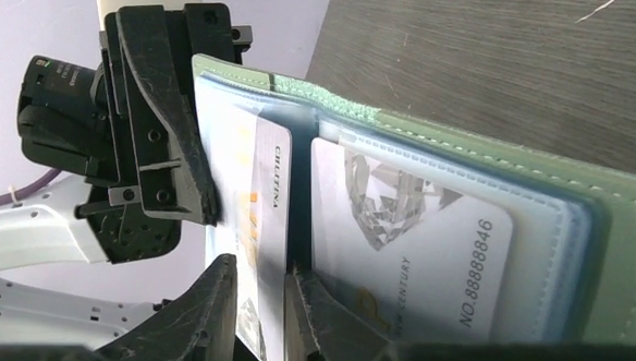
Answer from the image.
- farther from camera (the point at (35,187) vs the point at (68,111)): The point at (35,187).
- farther from camera (the point at (297,17) vs the point at (500,228)): The point at (297,17).
- farther from camera (the point at (412,48) vs the point at (521,267)): The point at (412,48).
- the point at (412,48) / the point at (297,17) distance: 0.327 metres.
- range to the point at (32,47): 0.607 metres.
